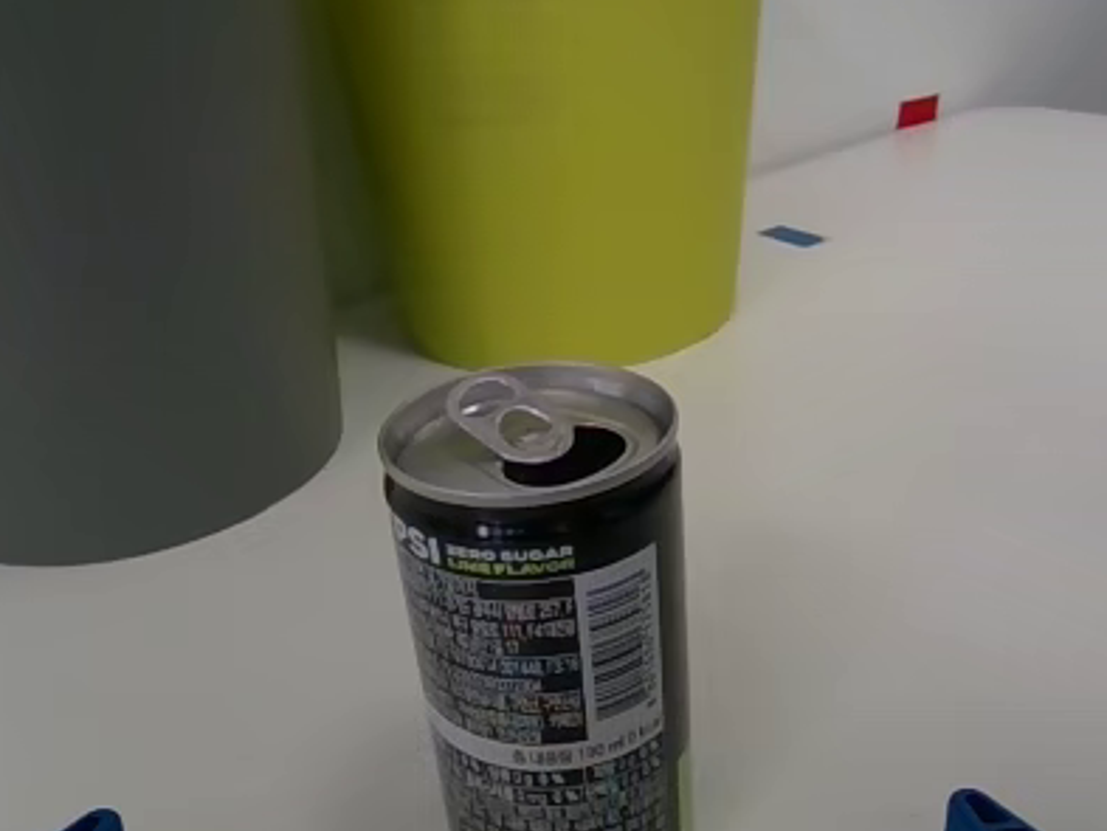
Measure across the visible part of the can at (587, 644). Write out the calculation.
True span ≈ 4.8 cm
Edge pixels: (417, 651), (681, 641)
Span in pixels = √((681 - 417)² + (651 - 641)²) = 264 px
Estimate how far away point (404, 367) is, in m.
0.501
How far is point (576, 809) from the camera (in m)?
0.205
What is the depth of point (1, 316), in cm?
32.6
